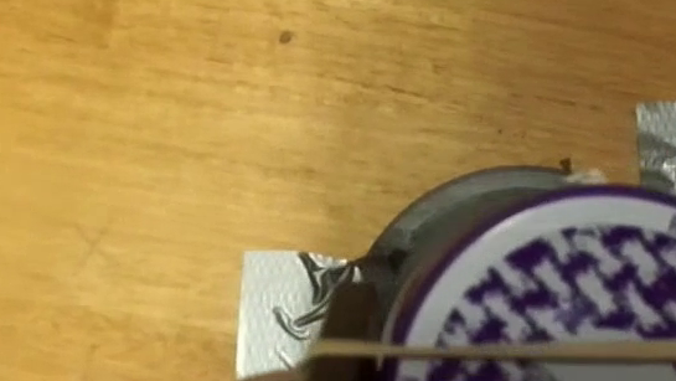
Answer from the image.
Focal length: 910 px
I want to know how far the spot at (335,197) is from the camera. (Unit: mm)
276 millimetres

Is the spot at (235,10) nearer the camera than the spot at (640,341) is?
nope

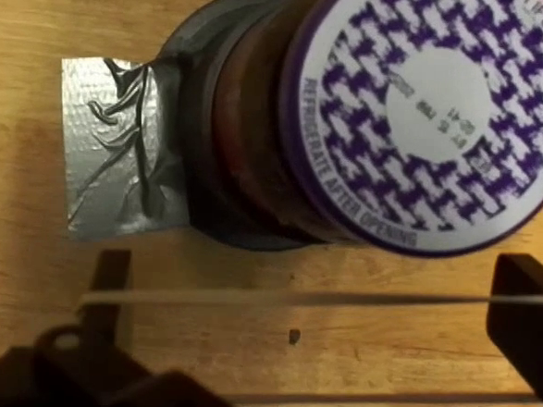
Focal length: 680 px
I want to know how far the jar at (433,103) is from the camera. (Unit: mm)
147 millimetres

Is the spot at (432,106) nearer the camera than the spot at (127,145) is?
yep

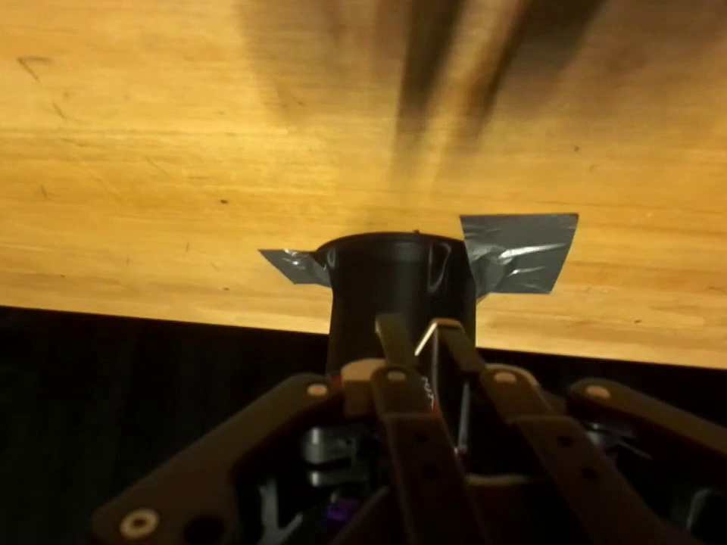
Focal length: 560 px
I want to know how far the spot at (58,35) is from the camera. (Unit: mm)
152 millimetres

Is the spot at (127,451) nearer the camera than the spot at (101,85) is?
nope

